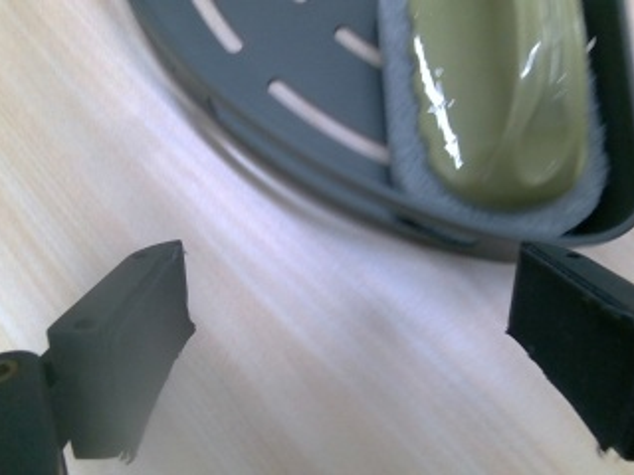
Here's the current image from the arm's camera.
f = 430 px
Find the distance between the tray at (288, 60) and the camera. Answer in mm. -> 190 millimeters
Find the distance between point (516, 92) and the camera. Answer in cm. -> 14.0 centimeters
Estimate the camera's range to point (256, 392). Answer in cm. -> 16.4 centimeters
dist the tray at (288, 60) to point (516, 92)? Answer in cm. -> 9.7 centimeters
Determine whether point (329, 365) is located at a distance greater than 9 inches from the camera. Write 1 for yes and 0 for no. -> 0
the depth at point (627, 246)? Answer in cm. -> 18.2 centimeters
